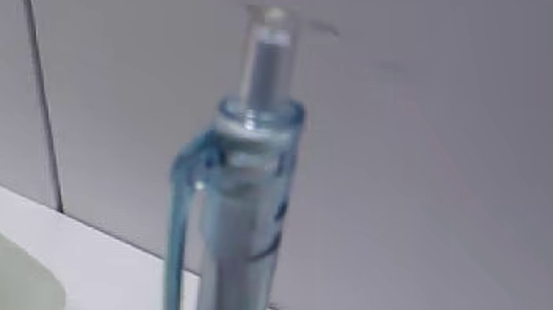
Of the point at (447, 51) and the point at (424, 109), the point at (424, 109) is lower.
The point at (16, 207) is 0.0 inches above the table.
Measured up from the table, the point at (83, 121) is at 2.6 inches.
